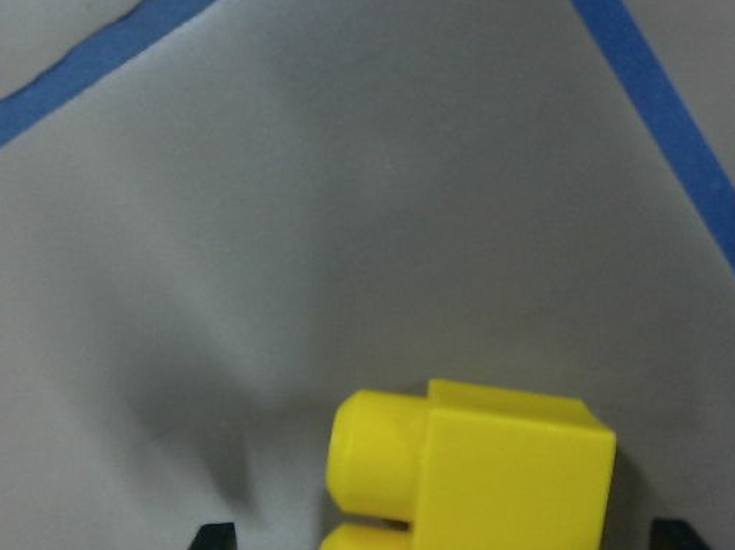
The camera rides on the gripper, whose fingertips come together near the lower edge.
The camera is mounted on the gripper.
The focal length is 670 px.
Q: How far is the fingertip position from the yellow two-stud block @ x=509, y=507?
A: The yellow two-stud block @ x=509, y=507 sits 39 mm from the gripper's fingertips.
